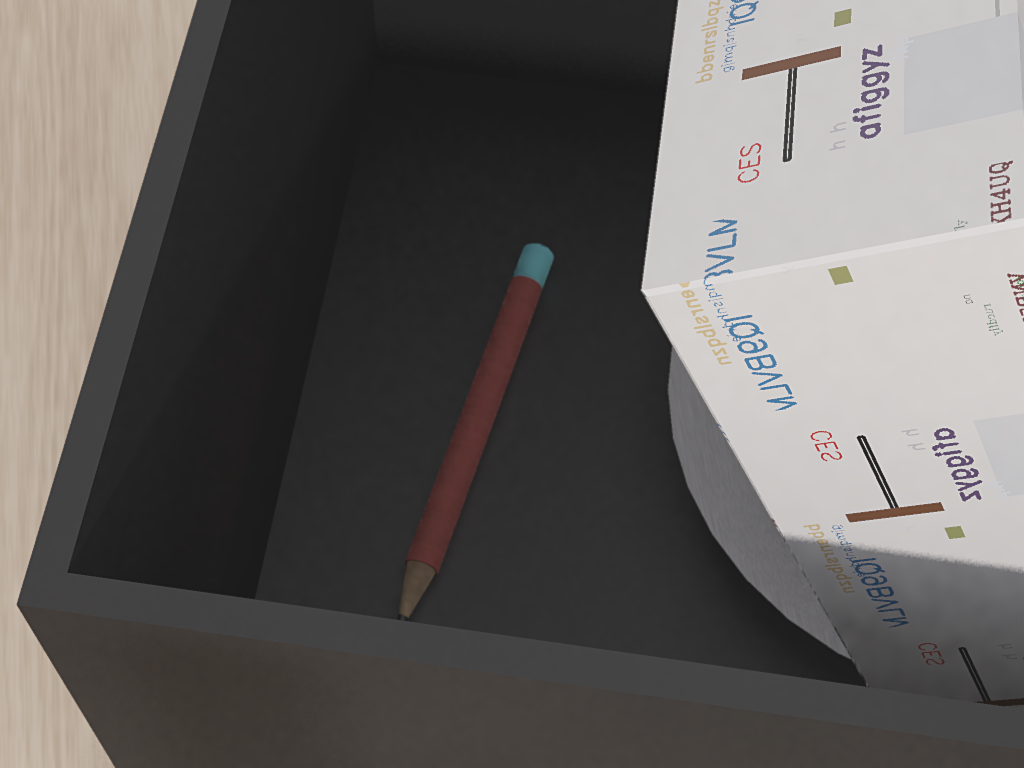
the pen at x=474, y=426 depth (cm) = 48.3
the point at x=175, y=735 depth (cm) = 34.1
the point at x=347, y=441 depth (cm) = 49.1
